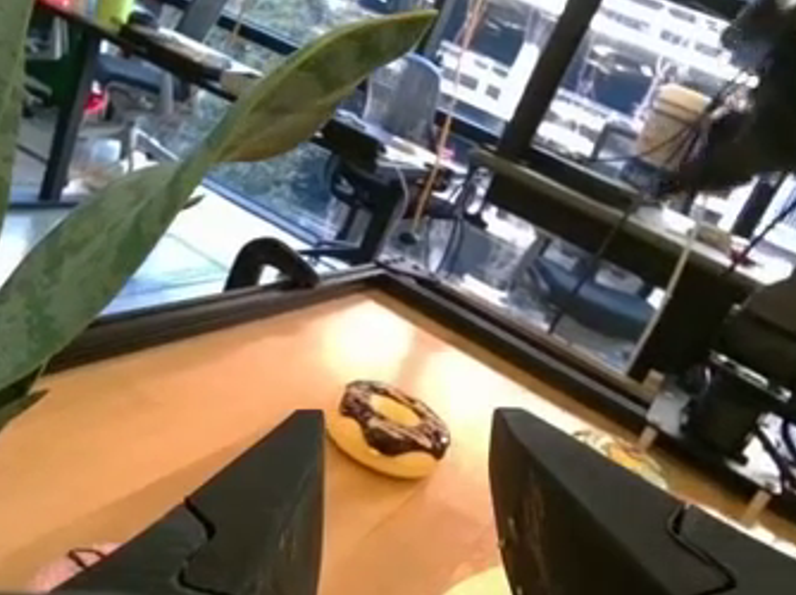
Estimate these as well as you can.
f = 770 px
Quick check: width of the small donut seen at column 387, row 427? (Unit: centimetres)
around 7.3 centimetres
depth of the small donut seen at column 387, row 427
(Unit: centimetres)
around 49.1 centimetres
